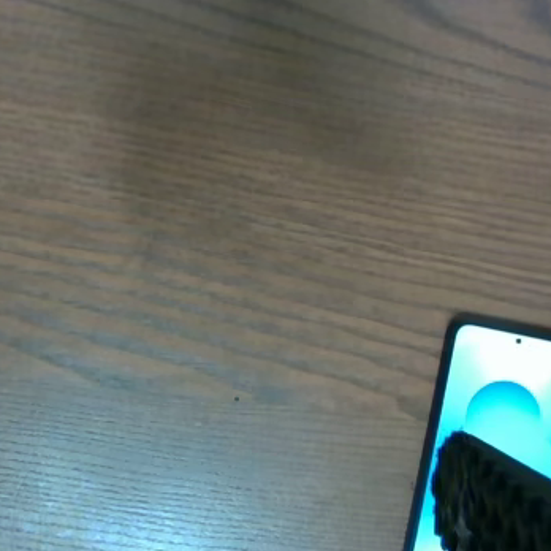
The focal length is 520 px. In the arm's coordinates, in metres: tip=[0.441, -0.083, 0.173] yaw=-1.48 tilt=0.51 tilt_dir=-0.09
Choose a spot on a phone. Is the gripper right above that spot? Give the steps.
Phone: pixel (509, 360)
Going straight down, the gripper lands at: (167, 362)
Error right in the image ≈ 0.186 m
Error up in the image ≈ 0.002 m
Image right, in the arm's axes = (cos(yaw), sin(yaw)) = (cos(-1.48), sin(-1.48)) = (0.091, -0.996)
Image up, in the arm's axes = (-sin(yaw), cos(yaw)) = (0.996, 0.091)
Move = error right · image right + error up · image up = 0.186 · (0.091, -0.996) + 0.002 · (0.996, 0.091) = (0.019, -0.185) m
New position = tip + move = (0.441, -0.083) + (0.019, -0.185) = (0.460, -0.268) m
Length of the move = √(0.019² + (-0.185)²) = 0.186 m
Lined up (within 0.02 m)? 0.186 ≥ 0.02, so no
